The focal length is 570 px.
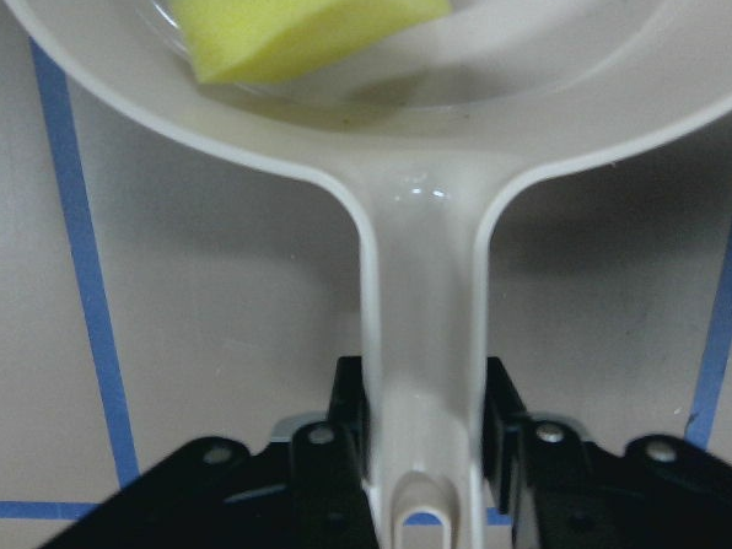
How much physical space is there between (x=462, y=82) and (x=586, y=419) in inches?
5.37

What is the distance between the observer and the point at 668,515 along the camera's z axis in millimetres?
96

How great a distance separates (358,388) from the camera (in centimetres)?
13.7

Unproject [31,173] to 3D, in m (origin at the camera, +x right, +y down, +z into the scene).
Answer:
(-0.123, -0.037, 0.209)

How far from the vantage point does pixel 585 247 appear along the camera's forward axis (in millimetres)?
205

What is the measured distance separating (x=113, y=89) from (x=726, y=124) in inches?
7.57

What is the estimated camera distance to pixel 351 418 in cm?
12.4

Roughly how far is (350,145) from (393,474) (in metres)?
0.093

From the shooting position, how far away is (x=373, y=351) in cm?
14.7

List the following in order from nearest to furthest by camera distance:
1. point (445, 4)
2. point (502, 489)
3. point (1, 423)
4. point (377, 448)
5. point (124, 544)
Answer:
point (124, 544), point (502, 489), point (377, 448), point (445, 4), point (1, 423)

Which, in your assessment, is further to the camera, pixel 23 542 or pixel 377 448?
pixel 23 542

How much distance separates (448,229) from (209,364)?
12.2cm

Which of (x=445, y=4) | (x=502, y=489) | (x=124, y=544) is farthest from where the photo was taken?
(x=445, y=4)

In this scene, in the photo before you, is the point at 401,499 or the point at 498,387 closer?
the point at 498,387

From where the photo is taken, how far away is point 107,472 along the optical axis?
0.245 meters

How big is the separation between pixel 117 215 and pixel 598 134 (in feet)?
0.547

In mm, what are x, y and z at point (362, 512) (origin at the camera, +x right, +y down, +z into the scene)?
(0, 36, 86)

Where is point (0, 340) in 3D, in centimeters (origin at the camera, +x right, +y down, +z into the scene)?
(-14.6, 2.7, 22.9)

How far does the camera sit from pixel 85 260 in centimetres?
21.8

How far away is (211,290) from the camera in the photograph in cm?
21.8

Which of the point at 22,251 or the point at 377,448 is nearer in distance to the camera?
the point at 377,448

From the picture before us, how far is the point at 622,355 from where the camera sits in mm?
213

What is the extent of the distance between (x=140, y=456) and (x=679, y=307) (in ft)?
0.733
